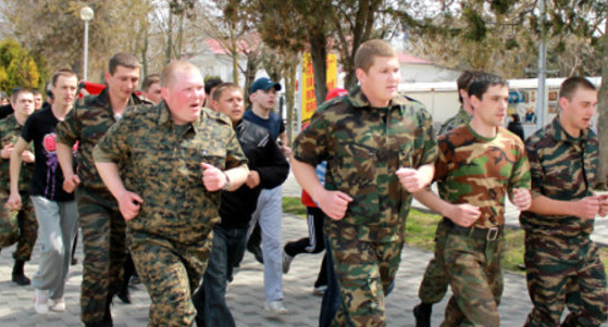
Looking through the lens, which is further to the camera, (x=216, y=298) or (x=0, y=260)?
(x=0, y=260)

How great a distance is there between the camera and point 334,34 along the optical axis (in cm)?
1168

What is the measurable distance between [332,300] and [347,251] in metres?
1.44

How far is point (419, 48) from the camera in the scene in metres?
13.4

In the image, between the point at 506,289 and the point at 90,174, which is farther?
the point at 506,289

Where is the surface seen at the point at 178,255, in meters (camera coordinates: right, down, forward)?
(-0.75, 0.56, 4.16)

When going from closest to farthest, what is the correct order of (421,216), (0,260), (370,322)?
(370,322) → (0,260) → (421,216)

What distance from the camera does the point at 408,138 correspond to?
4.03m

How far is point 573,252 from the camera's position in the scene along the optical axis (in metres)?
4.58

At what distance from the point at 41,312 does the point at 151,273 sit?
2.62 meters

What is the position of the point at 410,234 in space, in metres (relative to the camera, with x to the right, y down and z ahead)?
(1.59, 1.06, 10.38)

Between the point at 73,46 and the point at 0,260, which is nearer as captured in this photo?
the point at 0,260

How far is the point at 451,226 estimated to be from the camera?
437cm

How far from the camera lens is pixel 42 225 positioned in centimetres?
594

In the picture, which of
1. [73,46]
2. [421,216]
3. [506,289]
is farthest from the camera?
[73,46]

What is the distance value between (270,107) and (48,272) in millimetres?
2423

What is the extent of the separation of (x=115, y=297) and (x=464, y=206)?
4.07 m

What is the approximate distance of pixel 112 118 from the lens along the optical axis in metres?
5.29

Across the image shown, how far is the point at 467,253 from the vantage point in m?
4.26

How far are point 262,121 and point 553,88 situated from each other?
83.9 feet

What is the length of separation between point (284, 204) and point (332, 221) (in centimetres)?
948

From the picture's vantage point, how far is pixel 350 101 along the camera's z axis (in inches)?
160

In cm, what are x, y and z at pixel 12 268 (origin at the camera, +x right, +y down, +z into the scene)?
(-337, 122, 798)
